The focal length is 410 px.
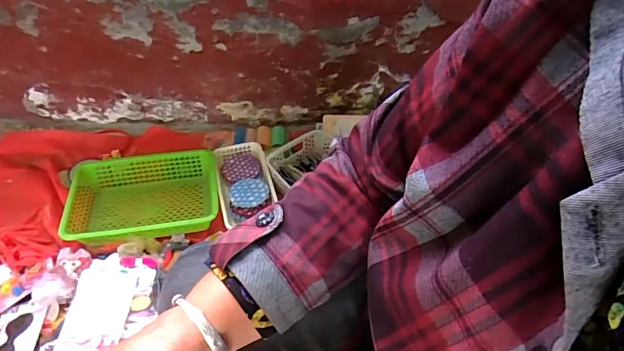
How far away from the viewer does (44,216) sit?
0.978 metres

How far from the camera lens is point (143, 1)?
37.42 inches

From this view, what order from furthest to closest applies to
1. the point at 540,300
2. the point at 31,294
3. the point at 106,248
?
1. the point at 106,248
2. the point at 31,294
3. the point at 540,300

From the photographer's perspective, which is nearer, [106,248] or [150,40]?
[106,248]

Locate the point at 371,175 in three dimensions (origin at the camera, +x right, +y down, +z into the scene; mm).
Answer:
(51, 0, 350)

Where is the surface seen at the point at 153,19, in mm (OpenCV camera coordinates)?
(-381, -374, 977)

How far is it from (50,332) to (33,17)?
2.423 feet

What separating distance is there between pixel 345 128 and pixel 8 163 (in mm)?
921

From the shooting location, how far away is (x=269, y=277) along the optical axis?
32.1 cm

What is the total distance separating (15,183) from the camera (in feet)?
3.411

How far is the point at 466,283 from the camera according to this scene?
0.222 meters

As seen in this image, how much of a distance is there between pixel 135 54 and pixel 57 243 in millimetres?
500

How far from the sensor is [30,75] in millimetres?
1092

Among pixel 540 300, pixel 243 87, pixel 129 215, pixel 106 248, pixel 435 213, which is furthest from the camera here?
pixel 243 87

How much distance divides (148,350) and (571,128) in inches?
11.56

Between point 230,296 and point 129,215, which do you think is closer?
point 230,296

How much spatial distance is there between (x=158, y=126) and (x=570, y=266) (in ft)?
3.899

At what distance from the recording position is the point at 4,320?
0.769 metres

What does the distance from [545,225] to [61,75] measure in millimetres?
1235

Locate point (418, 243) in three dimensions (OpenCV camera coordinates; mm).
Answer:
(73, 46, 277)

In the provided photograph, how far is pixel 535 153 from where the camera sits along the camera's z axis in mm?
208

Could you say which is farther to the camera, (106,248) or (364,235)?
(106,248)

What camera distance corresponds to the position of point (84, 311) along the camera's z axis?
708mm
